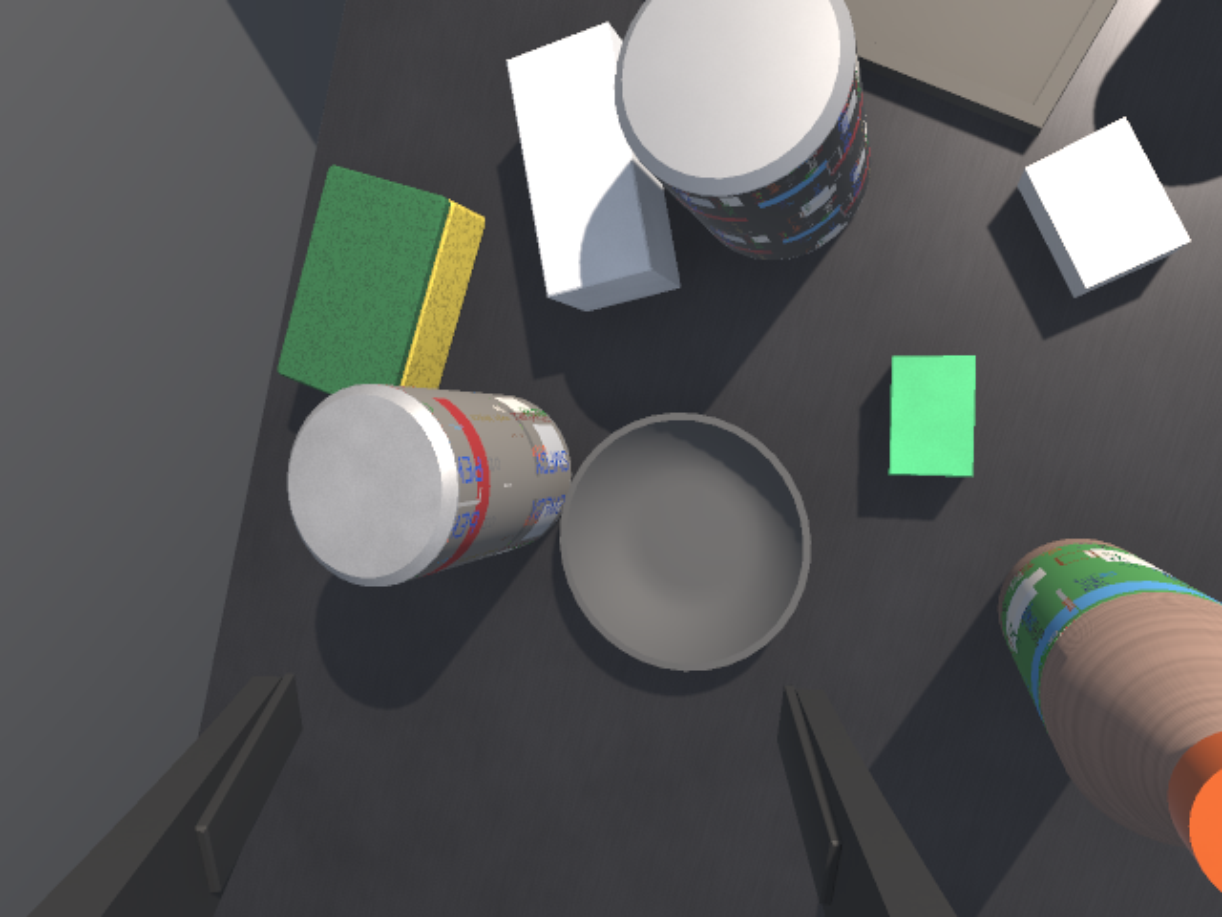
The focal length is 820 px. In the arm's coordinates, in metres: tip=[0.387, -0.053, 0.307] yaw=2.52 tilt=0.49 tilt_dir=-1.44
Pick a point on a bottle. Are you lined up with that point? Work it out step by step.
Bottle: pixel (1125, 686)
Where the gripper would land: (761, 541)
Gap right in the picture ≈ 0.106 m
Gap up in the picture ≈ -0.007 m
Picture right, in the arm's axes = (cos(yaw), sin(yaw)) = (cos(2.52), sin(2.52)) = (-0.813, 0.582)
Picture up, in the arm's axes = (-sin(yaw), cos(yaw)) = (-0.582, -0.813)
Move = gap right * picture right + gap up * picture up = 0.106 * (-0.813, 0.582) + (-0.007) * (-0.582, -0.813) = (-0.082, 0.067) m
Goal = tip + move = (0.387, -0.053) + (-0.082, 0.067) = (0.305, 0.014) m
Length of the move = sqrt((-0.082)^2 + 0.067^2) = 0.106 m
Lined up (within 0.02 m)? 0.106 >= 0.02, so no
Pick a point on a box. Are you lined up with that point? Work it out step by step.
Box: pixel (589, 178)
Where the gripper would land: (761, 541)
Gap right in the picture ≈ -0.067 m
Gap up in the picture ≈ 0.146 m
Picture right, in the arm's axes = (cos(yaw), sin(yaw)) = (cos(2.52), sin(2.52)) = (-0.813, 0.582)
Picture up, in the arm's axes = (-sin(yaw), cos(yaw)) = (-0.582, -0.813)
Move = gap right * picture right + gap up * picture up = -0.067 * (-0.813, 0.582) + 0.146 * (-0.582, -0.813) = (-0.031, -0.158) m
Goal = tip + move = (0.387, -0.053) + (-0.031, -0.158) = (0.356, -0.211) m
Length of the move = sqrt((-0.031)^2 + (-0.158)^2) = 0.161 m
Lined up (within 0.02 m)? 0.161 >= 0.02, so no
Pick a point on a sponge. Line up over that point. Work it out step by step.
Sponge: pixel (379, 285)
Where the gripper would land: (761, 541)
Gap right in the picture ≈ -0.170 m
Gap up in the picture ≈ 0.109 m
Picture right, in the arm's axes = (cos(yaw), sin(yaw)) = (cos(2.52), sin(2.52)) = (-0.813, 0.582)
Picture up, in the arm's axes = (-sin(yaw), cos(yaw)) = (-0.582, -0.813)
Move = gap right * picture right + gap up * picture up = -0.170 * (-0.813, 0.582) + 0.109 * (-0.582, -0.813) = (0.075, -0.188) m
Goal = tip + move = (0.387, -0.053) + (0.075, -0.188) = (0.462, -0.241) m
Length of the move = sqrt(0.075^2 + (-0.188)^2) = 0.202 m
Lined up before moving (within 0.02 m)? 0.202 >= 0.02, so no
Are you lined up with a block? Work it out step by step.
Block: pixel (932, 415)
Where the gripper would land: (761, 541)
Gap right in the picture ≈ 0.066 m
Gap up in the picture ≈ 0.055 m
Picture right, in the arm's axes = (cos(yaw), sin(yaw)) = (cos(2.52), sin(2.52)) = (-0.813, 0.582)
Picture up, in the arm's axes = (-sin(yaw), cos(yaw)) = (-0.582, -0.813)
Move = gap right * picture right + gap up * picture up = 0.066 * (-0.813, 0.582) + 0.055 * (-0.582, -0.813) = (-0.086, -0.006) m
Goal = tip + move = (0.387, -0.053) + (-0.086, -0.006) = (0.301, -0.059) m
Length of the move = sqrt((-0.086)^2 + (-0.006)^2) = 0.086 m
Lined up (within 0.02 m)? 0.086 >= 0.02, so no
